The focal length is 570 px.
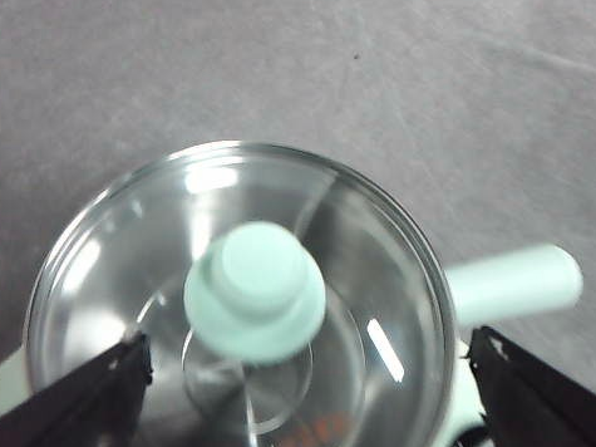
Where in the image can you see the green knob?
(255, 291)

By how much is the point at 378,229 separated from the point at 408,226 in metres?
0.013

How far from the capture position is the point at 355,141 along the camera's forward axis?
44.9 cm

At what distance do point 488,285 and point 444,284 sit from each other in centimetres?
4.4

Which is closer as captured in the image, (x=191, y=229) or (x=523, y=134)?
(x=191, y=229)

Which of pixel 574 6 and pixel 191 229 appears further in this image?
pixel 574 6

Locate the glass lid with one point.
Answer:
(116,273)

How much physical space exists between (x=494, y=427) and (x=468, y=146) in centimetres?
38.0

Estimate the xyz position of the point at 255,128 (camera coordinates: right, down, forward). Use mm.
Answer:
(-33, -74, 443)

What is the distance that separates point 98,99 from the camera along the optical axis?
43.8 cm

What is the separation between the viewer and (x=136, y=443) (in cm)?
20.1

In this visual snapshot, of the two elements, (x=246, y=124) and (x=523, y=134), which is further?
(x=523, y=134)

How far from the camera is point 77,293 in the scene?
0.723ft

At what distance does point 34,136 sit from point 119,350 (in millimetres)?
352

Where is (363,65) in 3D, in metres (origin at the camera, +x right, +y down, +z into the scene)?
(0.057, -0.137, 0.492)

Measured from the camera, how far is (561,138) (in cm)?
47.7

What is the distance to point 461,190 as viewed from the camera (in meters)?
0.437

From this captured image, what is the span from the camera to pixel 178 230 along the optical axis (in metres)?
0.240

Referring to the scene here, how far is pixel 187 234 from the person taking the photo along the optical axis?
24.1 centimetres
